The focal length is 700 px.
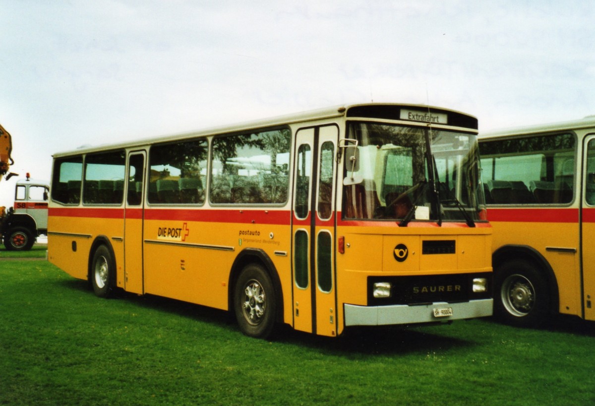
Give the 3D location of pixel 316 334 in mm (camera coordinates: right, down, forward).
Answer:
(255, 1761, 9367)

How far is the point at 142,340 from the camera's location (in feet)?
29.3

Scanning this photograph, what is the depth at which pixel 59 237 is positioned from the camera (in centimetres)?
1523

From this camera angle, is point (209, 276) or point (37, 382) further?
point (209, 276)

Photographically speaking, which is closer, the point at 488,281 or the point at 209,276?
the point at 488,281

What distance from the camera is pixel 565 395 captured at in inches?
257

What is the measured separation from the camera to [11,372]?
23.0 feet

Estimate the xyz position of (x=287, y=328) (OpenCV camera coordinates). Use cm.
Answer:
(-14, 174, 968)

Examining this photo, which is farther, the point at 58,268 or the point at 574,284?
the point at 58,268

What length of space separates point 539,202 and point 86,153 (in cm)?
905

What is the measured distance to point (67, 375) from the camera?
6.95 meters

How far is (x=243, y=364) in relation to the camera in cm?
767

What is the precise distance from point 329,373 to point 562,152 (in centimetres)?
508

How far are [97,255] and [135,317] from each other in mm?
3301

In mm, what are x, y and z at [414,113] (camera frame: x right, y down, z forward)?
(1392, -1061, 8344)

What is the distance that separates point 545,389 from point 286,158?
164 inches

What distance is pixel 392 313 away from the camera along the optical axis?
25.5 feet

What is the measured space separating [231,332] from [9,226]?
20.3 m

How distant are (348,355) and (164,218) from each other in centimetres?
456

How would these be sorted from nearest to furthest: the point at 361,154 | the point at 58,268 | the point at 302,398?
the point at 302,398
the point at 361,154
the point at 58,268

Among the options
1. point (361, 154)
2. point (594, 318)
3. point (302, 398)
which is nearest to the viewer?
point (302, 398)

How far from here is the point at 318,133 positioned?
8.54 meters

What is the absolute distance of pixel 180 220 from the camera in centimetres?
1109
